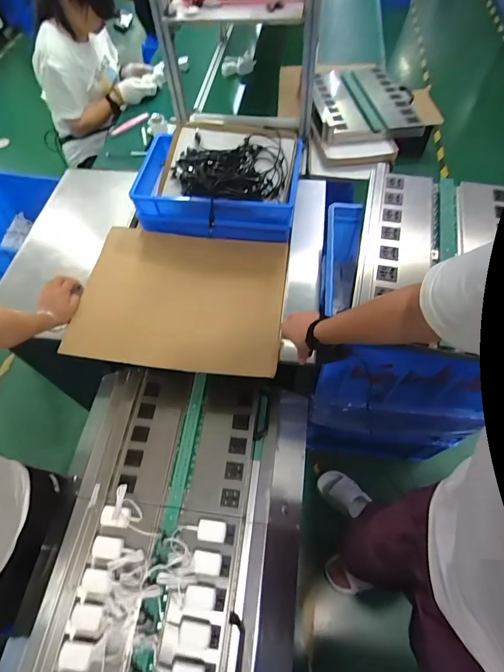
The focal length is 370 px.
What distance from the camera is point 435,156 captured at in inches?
94.81

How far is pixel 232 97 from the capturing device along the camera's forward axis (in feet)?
5.615

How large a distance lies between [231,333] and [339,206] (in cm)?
43.3

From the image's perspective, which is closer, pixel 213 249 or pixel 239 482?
pixel 239 482

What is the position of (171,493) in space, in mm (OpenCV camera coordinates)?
(-190, 370, 872)

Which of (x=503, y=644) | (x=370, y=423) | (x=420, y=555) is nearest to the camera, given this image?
(x=503, y=644)

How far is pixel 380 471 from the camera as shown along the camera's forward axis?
5.184 ft

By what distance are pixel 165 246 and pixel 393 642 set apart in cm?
139.4

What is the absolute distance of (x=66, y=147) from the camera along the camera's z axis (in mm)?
1610

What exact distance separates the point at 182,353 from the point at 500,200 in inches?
33.37

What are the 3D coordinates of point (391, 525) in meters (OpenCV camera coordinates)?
(0.285, 0.388, 0.759)

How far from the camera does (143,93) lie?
1552 mm

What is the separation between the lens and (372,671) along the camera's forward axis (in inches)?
46.67

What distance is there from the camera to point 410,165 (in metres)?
2.332

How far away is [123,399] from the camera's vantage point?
3.632 ft

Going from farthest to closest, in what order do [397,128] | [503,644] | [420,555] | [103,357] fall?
[397,128]
[103,357]
[420,555]
[503,644]

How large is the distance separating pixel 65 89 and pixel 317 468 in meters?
1.773

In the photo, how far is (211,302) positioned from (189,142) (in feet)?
1.520

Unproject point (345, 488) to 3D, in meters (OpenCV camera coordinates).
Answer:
(0.350, 0.567, 1.381)

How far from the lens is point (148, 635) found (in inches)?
27.88

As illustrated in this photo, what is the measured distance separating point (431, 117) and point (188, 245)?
6.389 feet

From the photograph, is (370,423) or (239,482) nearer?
(239,482)

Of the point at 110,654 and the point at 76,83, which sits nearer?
the point at 110,654
